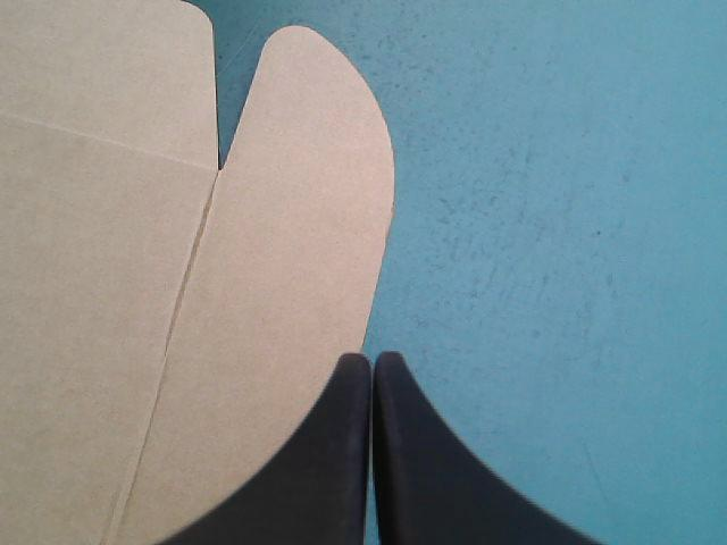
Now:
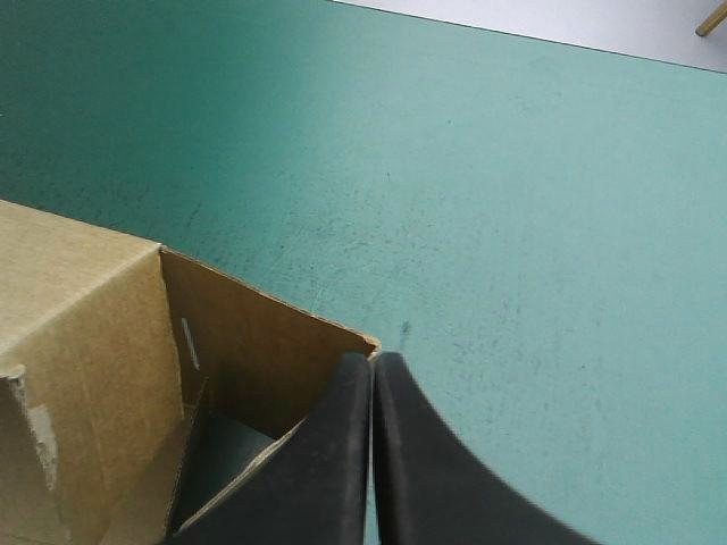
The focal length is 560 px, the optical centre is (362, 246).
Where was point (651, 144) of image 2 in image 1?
out of view
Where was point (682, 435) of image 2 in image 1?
[702, 318]
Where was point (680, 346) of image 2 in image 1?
[722, 212]
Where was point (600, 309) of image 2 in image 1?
[631, 160]
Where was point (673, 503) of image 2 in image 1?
[676, 395]
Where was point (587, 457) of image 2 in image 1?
[585, 339]
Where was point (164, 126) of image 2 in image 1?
out of view
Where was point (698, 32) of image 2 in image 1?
out of view
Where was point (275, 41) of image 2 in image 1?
out of view
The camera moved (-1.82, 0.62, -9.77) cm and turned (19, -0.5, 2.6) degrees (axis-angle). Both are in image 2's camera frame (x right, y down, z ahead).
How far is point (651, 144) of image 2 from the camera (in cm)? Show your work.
In image 1: out of view, so can't triangulate
Estimated depth ≈ 53.6 cm
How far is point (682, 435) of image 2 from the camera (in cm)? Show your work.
In image 1: (702, 318)
Lens distortion: small
Without the rotation = (702, 318) rotated by (-19, 0.5, -2.6) degrees = (752, 506)
Shift in y = 506 - 435 = 71 px
Pixels from centre = 506 - 246 = 260 px
Depth = (focal length * move down - pixels from centre * move ahead) / shift = (560 * 0.62 - 260 * (-9.77)) / 71 = (347.2 - (-2540.2)) / 71 = 2887.4 / 71 = 40.7 cm
